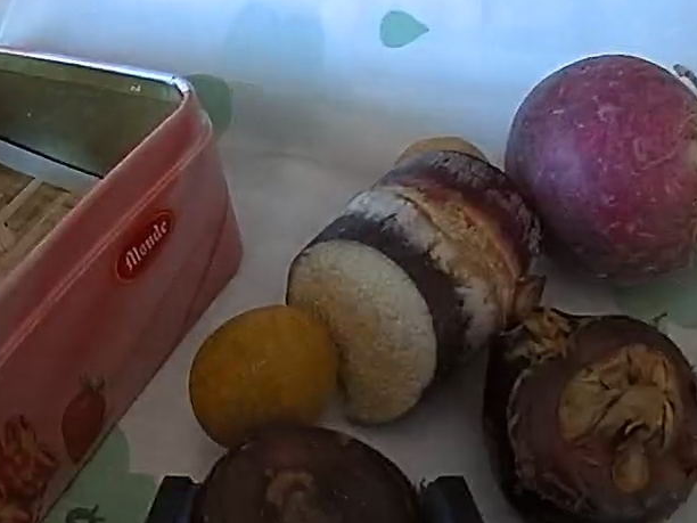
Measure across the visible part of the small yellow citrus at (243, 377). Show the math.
Physical span ~ 2.9 cm
Endpoints: (188, 393), (336, 350)
Apparent span = sqrt((336 - 188)**2 + (393 - 350)**2) = 154 px
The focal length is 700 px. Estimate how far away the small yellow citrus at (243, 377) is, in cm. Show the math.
Distance = focal length * physical span / apparent span = 700 * 2.9 / 154 = 13.2 cm
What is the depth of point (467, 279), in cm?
12.4
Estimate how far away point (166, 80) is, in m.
0.148
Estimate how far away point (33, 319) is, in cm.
11.7
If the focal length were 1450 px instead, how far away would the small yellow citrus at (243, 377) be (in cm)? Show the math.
Distance = focal length * physical span / apparent span = 1450 * 2.9 / 154 = 27.3 cm
